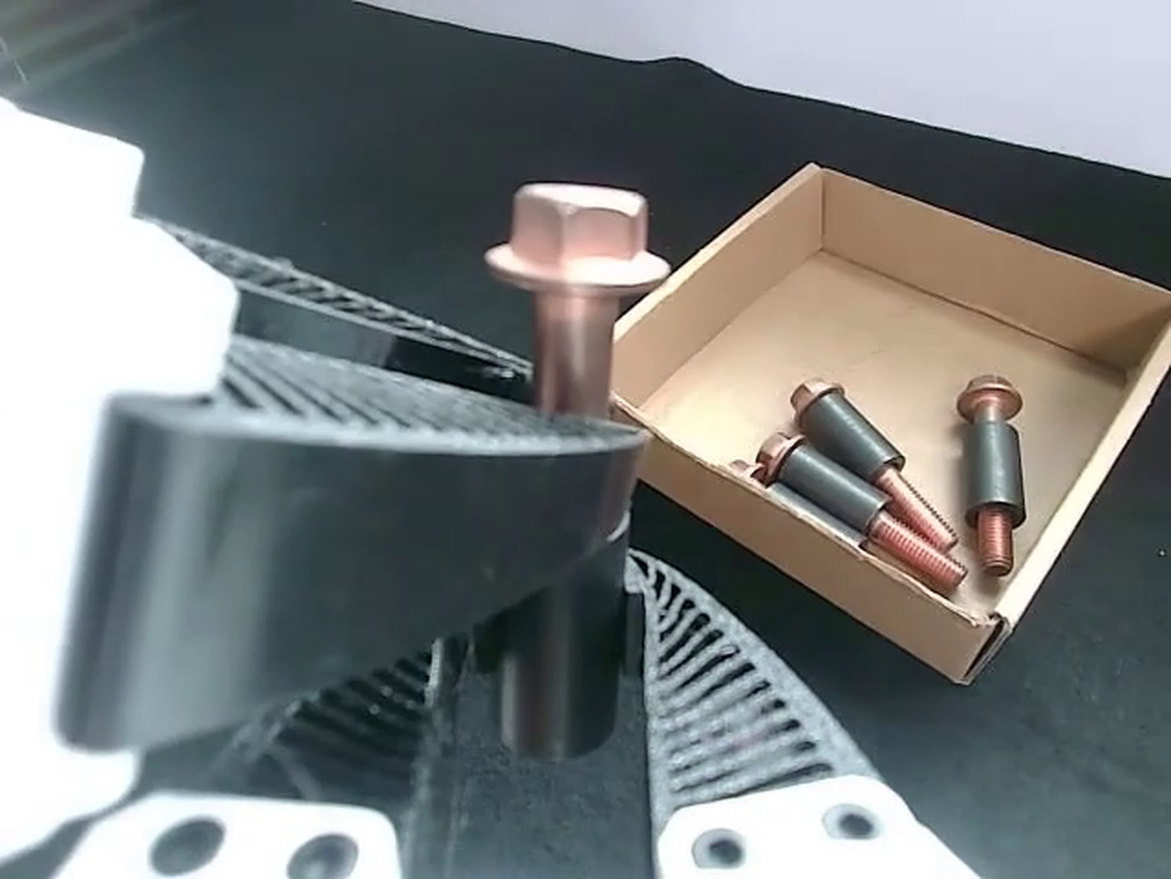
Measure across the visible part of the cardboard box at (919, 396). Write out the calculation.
Physical size ≈ 15.6 cm
Endpoints: (698, 255), (1088, 504)
Size in the image = sqrt((1088 - 698)^2 + (504 - 255)^2) = 463 px
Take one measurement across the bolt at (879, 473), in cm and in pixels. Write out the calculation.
Physical size ≈ 7.5 cm
Endpoints: (799, 385), (948, 548)
Size in the image = sqrt((948 - 799)^2 + (548 - 385)^2) = 221 px
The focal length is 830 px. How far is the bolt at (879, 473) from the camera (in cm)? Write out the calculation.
Depth = focal length * physical size / size in the image = 830 * 7.5 / 221 = 28.2 cm
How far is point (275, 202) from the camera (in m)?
0.456
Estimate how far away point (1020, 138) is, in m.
0.410
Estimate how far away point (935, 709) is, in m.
0.243
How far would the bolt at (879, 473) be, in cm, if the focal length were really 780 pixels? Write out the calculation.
Depth = focal length * physical size / size in the image = 780 * 7.5 / 221 = 26.5 cm
